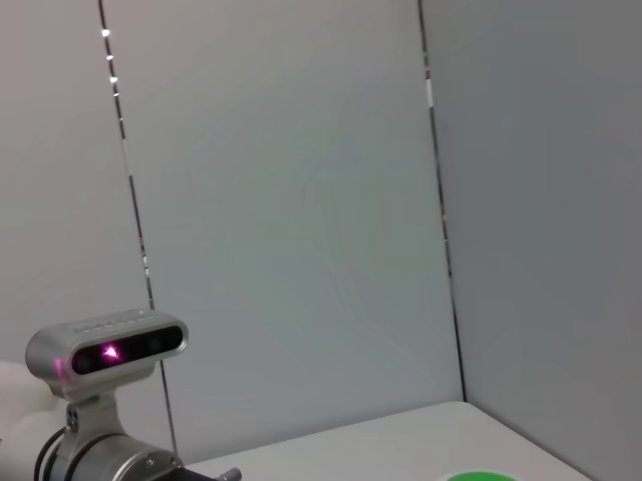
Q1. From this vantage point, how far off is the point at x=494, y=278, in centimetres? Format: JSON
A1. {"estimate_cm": 73.5}

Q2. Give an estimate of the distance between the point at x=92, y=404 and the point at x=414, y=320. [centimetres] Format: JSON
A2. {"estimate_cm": 56.5}

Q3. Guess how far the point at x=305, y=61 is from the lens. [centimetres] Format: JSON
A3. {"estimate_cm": 78.0}

